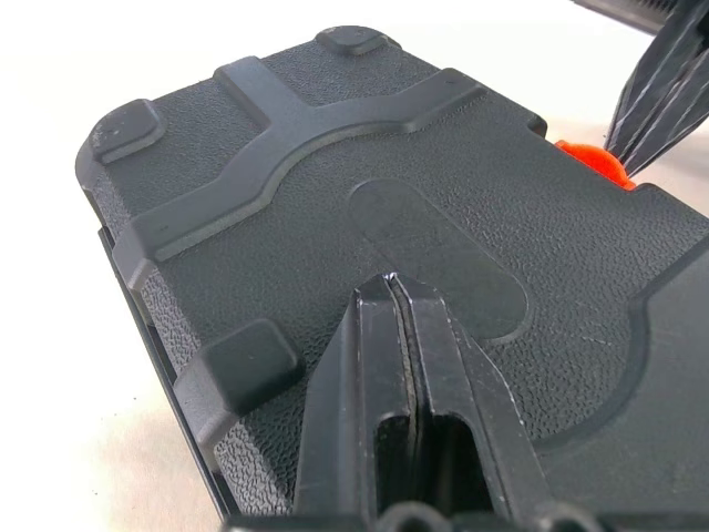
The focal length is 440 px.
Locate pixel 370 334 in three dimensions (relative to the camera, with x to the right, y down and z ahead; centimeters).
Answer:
(0.2, 1.2, 7.9)

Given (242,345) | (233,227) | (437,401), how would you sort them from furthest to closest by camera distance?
(233,227)
(242,345)
(437,401)

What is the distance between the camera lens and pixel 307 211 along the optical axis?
131 mm

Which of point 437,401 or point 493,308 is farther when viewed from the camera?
point 493,308

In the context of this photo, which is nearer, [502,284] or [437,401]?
[437,401]

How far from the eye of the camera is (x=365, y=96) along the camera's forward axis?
162 millimetres

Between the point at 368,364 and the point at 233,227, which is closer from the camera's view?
the point at 368,364

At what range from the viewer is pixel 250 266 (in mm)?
120

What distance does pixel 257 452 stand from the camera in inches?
3.54

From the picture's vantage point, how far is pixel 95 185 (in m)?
0.150

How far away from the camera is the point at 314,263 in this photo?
11.9 centimetres

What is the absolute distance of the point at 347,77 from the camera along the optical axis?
174 mm

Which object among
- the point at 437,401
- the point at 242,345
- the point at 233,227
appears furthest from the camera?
the point at 233,227

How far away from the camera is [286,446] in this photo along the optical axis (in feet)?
0.293

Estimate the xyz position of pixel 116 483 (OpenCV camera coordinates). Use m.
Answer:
(-0.077, 0.069, 0.138)

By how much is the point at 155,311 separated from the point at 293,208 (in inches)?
1.91

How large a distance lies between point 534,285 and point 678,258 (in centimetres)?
3.7

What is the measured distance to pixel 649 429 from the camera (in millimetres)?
91

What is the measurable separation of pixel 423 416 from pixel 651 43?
154mm

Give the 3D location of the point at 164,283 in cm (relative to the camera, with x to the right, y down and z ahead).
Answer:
(-5.2, 0.4, 11.9)

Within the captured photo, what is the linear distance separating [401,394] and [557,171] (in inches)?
4.65

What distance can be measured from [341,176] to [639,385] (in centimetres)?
9.7

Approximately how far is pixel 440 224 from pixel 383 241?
0.055ft
